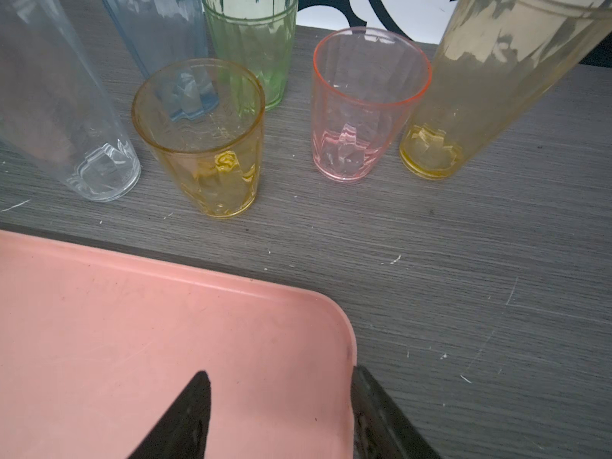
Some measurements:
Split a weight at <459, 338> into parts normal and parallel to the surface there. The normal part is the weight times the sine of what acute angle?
90 deg

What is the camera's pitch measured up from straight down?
28 deg

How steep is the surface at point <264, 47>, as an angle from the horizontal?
84 deg

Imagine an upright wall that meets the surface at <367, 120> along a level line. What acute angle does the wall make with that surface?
10 deg

